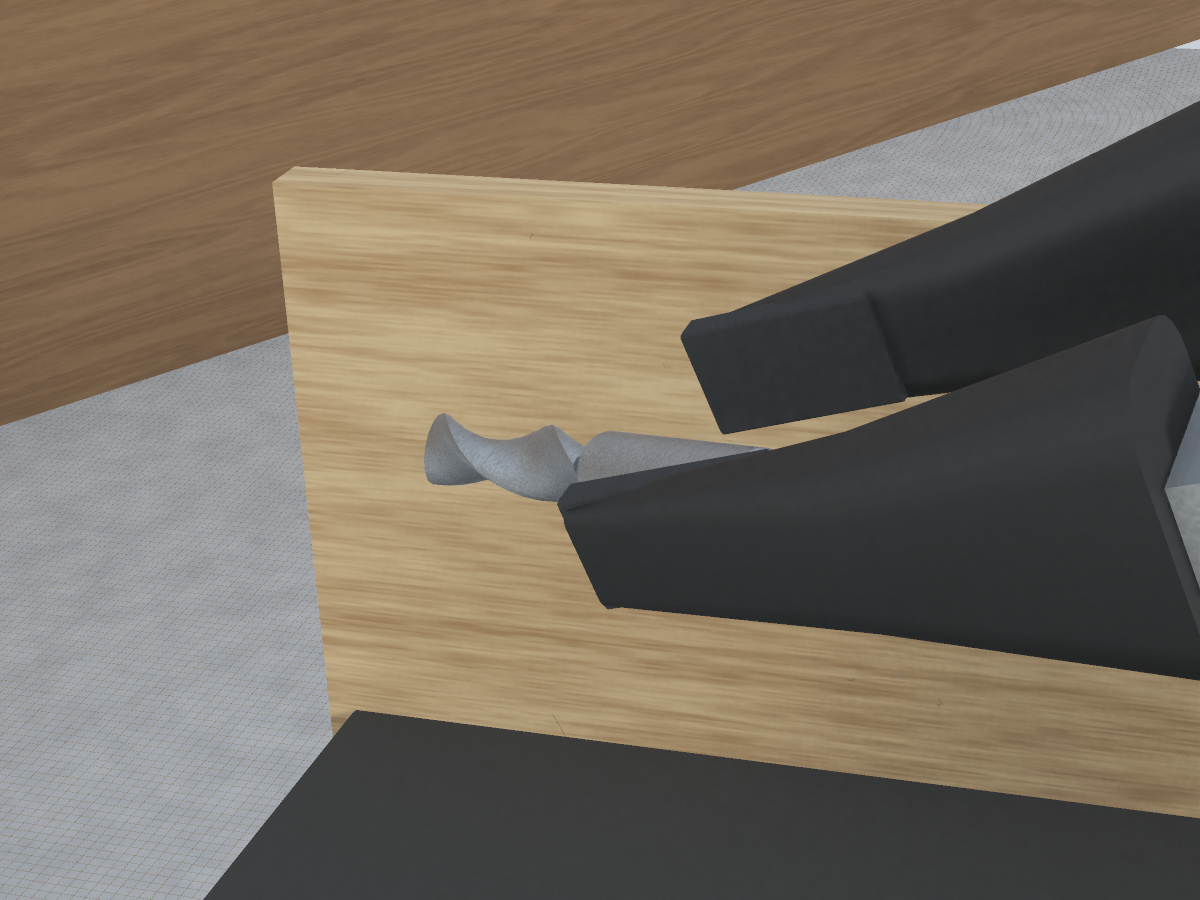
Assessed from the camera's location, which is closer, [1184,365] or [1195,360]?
[1184,365]

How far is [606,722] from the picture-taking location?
0.96 m

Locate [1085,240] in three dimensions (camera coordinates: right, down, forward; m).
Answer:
(0.073, -0.032, 0.362)

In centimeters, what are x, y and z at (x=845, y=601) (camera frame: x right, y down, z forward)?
(3.3, 2.1, 32.7)

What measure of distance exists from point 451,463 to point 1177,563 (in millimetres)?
159

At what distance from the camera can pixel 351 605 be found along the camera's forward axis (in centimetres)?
97.5

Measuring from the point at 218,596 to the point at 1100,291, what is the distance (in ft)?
7.99

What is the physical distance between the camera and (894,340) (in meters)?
0.38

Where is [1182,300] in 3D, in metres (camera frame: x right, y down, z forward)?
(0.088, -0.023, 0.361)

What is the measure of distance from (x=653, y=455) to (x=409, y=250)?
54.2 centimetres

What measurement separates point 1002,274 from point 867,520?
0.07m

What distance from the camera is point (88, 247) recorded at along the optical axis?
323.2cm

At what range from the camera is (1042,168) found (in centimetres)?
401.5

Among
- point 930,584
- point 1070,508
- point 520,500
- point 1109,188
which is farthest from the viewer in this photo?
point 520,500

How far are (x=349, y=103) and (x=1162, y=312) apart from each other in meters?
3.15

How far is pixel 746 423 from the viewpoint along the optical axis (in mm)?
402

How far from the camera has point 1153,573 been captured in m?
0.29

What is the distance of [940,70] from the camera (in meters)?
4.24

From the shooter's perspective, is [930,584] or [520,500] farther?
[520,500]

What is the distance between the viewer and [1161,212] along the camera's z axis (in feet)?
1.17

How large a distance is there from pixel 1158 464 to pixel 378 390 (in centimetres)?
65.5

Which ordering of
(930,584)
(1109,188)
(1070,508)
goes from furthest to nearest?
1. (1109,188)
2. (930,584)
3. (1070,508)

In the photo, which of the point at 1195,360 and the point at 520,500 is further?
the point at 520,500
